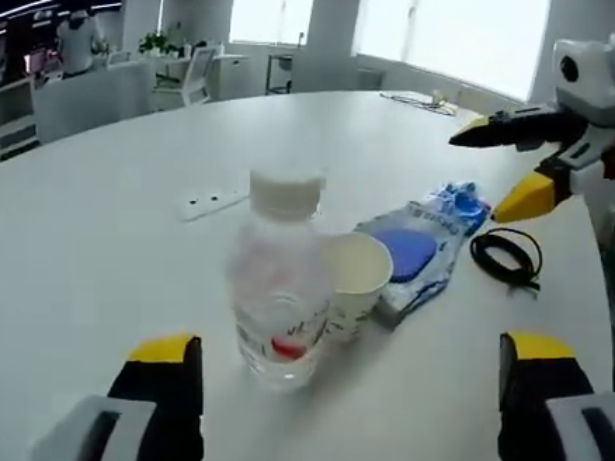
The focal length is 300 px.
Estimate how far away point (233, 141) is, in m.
0.609
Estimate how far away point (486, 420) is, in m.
0.186
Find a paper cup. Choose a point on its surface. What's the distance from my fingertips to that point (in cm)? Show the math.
Where the fingertips would meet: at (344, 323), depth ≈ 12.4 cm
Paper cup: at (357, 257), depth ≈ 23.4 cm
Forward = object depth - fingertip depth = 23.4 - 12.4 = 11.0 cm
Right of the fingertips ≈ 0.8 cm
Down from the fingertips ≈ -1.2 cm
Total distance = √(forward² + right² + down²) = √(11.0² + 0.8² + (-1.2)²) = 11.1 cm
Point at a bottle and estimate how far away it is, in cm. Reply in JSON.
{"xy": [281, 288], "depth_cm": 13.4}
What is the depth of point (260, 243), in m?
0.130
